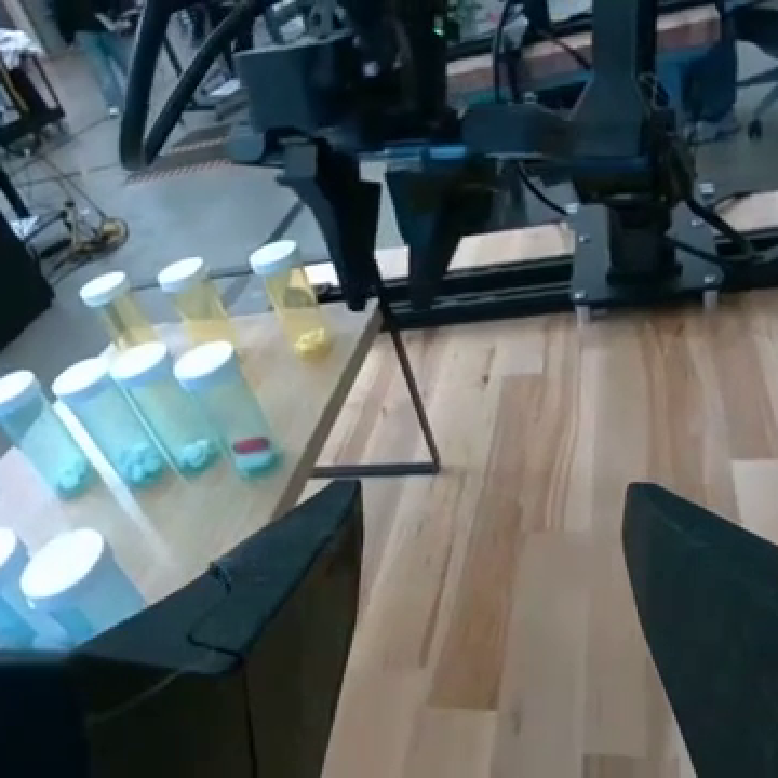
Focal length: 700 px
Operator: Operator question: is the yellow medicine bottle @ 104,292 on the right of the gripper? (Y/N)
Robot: N
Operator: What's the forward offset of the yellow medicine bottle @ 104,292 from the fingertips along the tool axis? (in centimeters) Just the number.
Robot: 28.6
